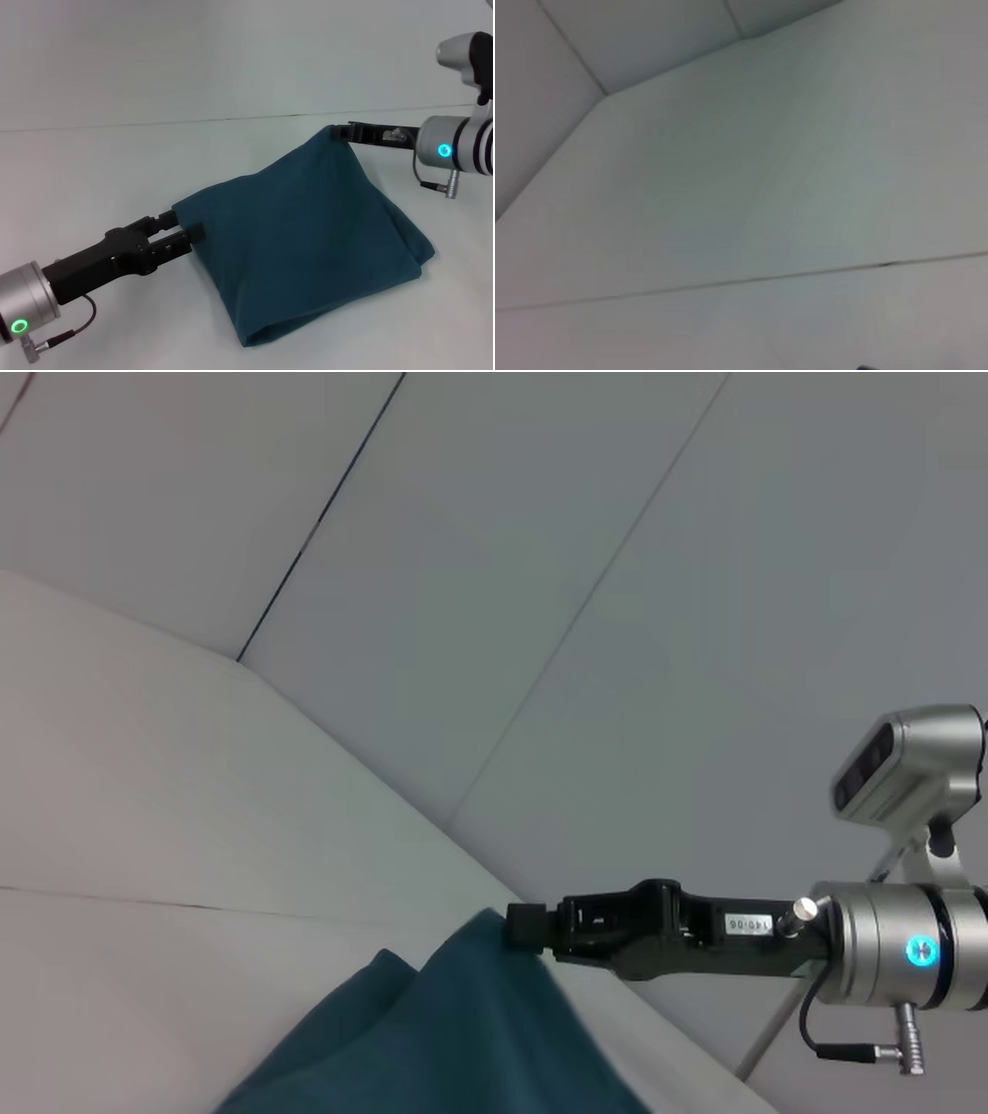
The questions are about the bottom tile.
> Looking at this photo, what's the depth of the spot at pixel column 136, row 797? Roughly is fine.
Its depth is about 59 cm.
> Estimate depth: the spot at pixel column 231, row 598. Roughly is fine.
I'd estimate 114 cm.
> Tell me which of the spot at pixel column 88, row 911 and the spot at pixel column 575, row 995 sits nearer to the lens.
The spot at pixel column 88, row 911, it seems.
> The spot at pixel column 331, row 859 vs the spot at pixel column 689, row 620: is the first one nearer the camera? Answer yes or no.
yes
